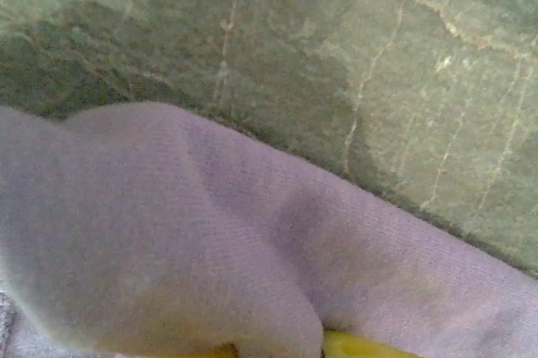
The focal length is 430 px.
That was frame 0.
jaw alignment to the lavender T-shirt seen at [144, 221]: Left: 20 mm / up: 40 mm.
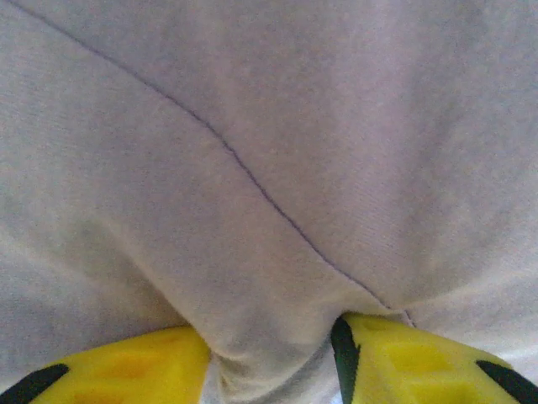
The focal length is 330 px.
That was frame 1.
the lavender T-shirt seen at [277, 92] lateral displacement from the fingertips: Right: 1 mm.
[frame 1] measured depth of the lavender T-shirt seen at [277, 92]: 54 mm.
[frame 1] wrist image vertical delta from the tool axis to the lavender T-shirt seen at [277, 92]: Up: 65 mm.
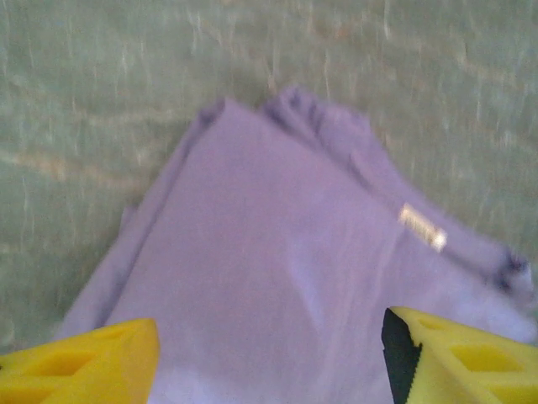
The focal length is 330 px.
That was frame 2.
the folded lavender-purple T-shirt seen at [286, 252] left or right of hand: Right.
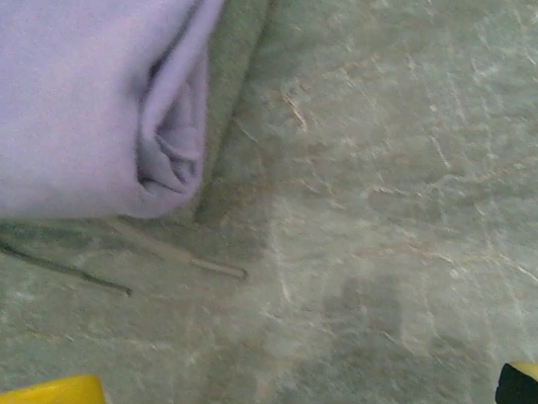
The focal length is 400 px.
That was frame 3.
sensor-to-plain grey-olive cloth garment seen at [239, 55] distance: 154 mm.
